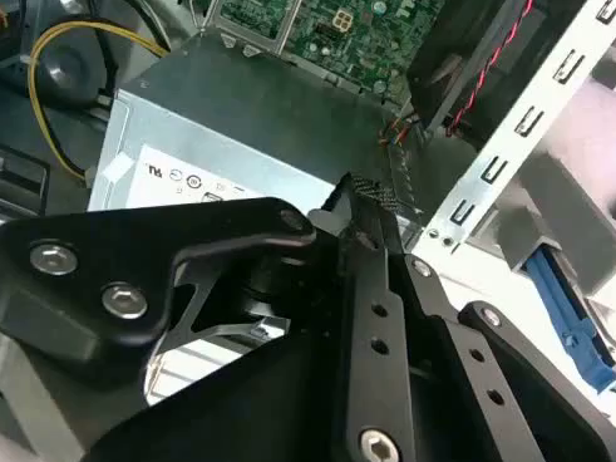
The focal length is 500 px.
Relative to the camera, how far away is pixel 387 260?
0.118 metres

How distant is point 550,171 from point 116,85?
0.315 metres

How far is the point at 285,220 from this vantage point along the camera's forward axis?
0.116m

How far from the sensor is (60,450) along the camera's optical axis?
65 mm

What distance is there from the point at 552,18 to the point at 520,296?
31.4cm

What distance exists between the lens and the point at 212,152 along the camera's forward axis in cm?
21.4

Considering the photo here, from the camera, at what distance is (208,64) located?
264mm

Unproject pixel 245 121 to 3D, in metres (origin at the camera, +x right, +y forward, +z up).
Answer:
(-0.028, 0.229, 0.050)

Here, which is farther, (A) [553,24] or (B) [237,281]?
(A) [553,24]

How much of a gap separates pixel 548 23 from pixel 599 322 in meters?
0.196

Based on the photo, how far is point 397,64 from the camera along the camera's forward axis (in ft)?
1.058

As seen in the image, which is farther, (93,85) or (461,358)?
(93,85)

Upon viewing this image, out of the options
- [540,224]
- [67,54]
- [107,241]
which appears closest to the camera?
[107,241]

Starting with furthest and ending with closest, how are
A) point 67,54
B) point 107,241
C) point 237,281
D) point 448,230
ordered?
1. point 67,54
2. point 448,230
3. point 237,281
4. point 107,241

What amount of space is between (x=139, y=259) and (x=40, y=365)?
0.070ft

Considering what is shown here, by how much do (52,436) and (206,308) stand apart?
0.137 feet

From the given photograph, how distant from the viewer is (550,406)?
0.313 feet

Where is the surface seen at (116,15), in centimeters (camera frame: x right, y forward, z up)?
(-12.6, 33.1, 14.1)

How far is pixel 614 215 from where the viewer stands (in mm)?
377

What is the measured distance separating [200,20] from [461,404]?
0.308 metres

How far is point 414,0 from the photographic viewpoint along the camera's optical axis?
0.985 feet

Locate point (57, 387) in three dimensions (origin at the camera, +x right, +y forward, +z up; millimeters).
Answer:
(-34, 68, -21)

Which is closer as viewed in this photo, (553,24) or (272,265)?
(272,265)
